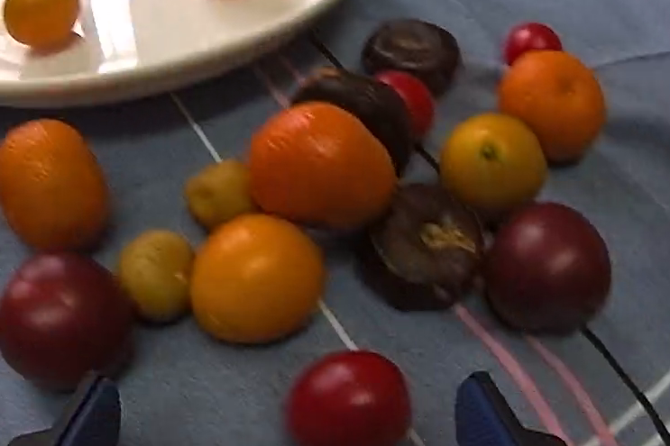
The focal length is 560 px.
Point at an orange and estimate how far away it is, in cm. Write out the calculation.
Position in the image: (256, 287)
Edge pixels: (193, 271), (322, 288)
Span in the image = sqrt((322 - 193)^2 + (288 - 271)^2) = 130 px
Physical span: about 3.6 cm
Depth = focal length * physical span / span in the image = 560 * 3.6 / 130 = 15.5 cm
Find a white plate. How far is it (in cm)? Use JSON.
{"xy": [156, 31], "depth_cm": 24.4}
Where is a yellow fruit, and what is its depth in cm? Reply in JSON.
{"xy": [491, 162], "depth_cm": 16.6}
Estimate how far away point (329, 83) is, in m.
0.172
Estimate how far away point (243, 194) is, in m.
0.172
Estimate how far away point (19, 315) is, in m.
0.131
